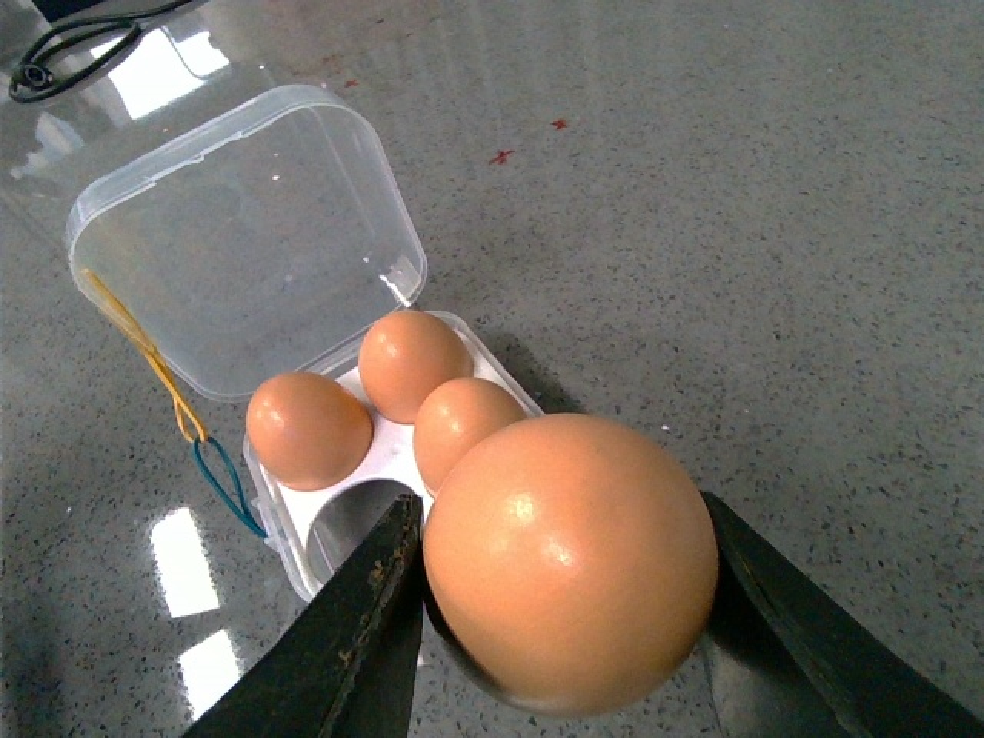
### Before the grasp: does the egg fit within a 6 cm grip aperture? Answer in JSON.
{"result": true}

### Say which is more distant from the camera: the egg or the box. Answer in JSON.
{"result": "box"}

